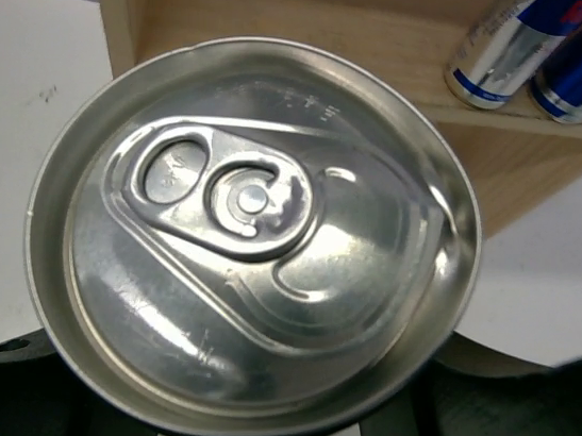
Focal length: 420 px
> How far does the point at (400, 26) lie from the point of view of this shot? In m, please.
0.324 m or so.
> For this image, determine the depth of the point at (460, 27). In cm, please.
34.3 cm or so.
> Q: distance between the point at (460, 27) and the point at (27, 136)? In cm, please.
They're about 43.8 cm apart.
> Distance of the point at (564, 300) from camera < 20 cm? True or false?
False
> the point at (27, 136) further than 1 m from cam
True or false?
False
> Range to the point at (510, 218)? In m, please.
Close to 0.453 m.
